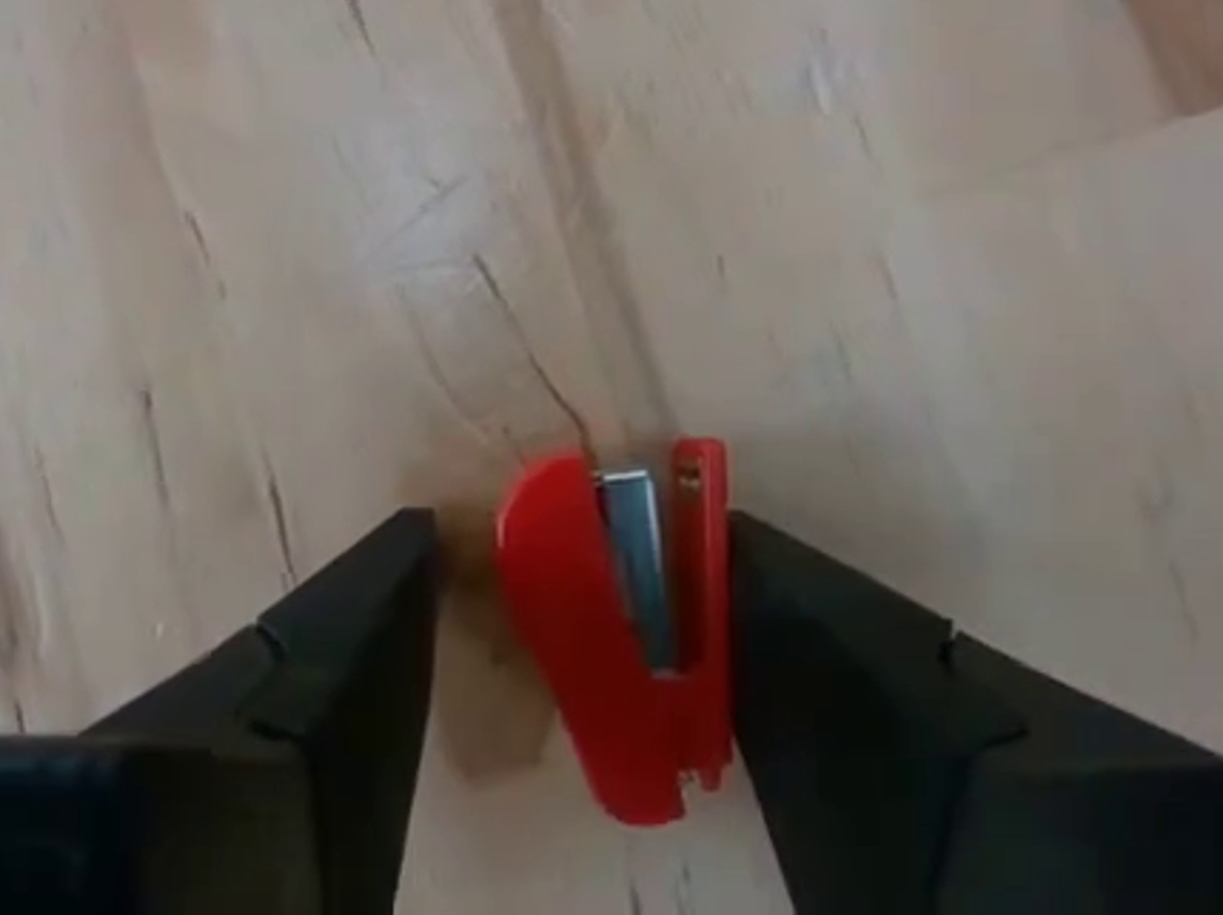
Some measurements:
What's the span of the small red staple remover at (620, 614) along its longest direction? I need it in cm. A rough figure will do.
It comes to about 4 cm.
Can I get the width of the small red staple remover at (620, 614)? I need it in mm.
Close to 22 mm.
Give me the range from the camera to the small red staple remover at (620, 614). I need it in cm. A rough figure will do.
Around 10 cm.
